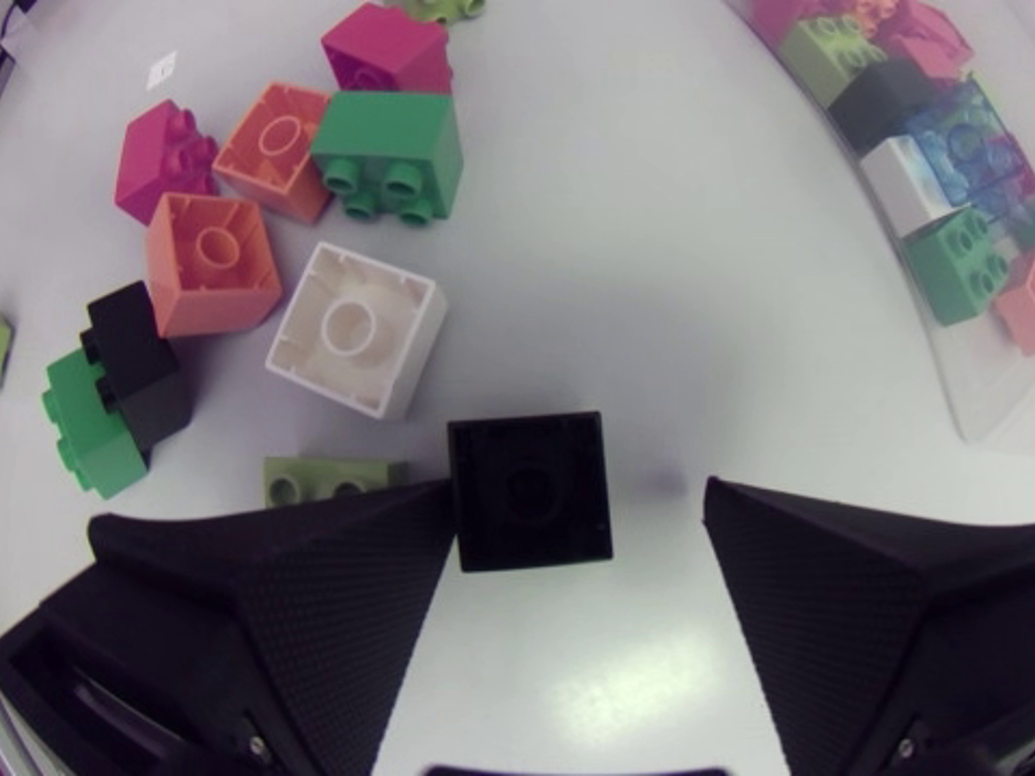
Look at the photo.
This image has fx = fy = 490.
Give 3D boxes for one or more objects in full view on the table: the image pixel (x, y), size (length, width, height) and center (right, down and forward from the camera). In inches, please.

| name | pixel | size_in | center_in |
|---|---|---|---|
| white toy block | [356, 330] | [1.4, 1.3, 0.9] | [-1.4, -0.5, 4.4] |

